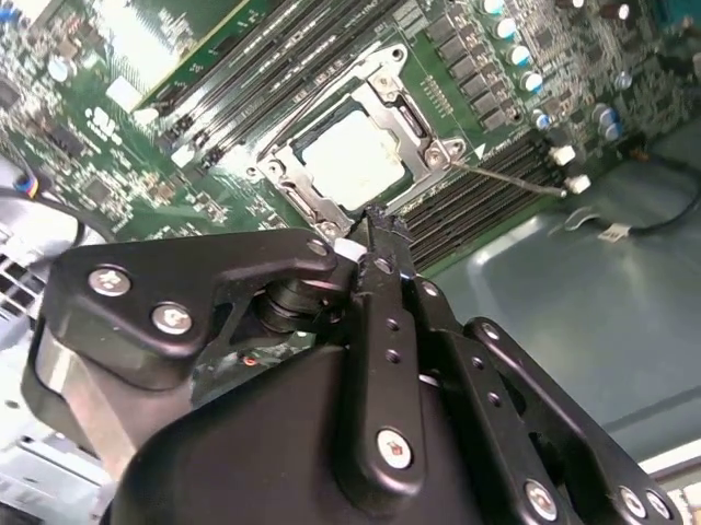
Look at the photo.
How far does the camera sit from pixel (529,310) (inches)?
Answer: roughly 8.3 in
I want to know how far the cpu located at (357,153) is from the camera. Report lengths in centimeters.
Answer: roughly 22.0 cm
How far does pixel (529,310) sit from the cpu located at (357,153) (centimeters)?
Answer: roughly 11.5 cm
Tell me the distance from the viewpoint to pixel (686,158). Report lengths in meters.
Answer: roughly 0.206 m
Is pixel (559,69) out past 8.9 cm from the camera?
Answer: yes
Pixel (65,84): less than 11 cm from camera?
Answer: no
